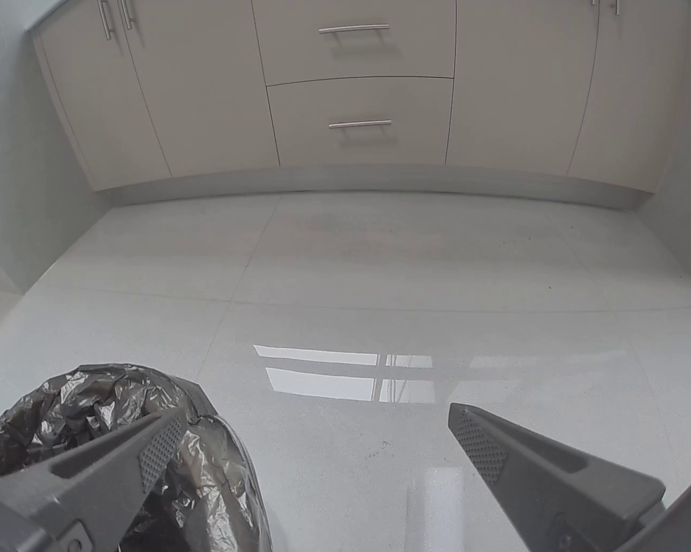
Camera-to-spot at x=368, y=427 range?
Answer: 35.2 centimeters
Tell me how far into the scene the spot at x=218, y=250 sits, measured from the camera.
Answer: 64.8 centimeters
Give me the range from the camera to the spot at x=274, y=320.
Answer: 48.7 centimeters
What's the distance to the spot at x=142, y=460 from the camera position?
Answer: 5.6 centimeters
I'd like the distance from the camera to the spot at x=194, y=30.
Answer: 46.7 centimeters
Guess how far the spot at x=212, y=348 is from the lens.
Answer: 44.3 centimeters
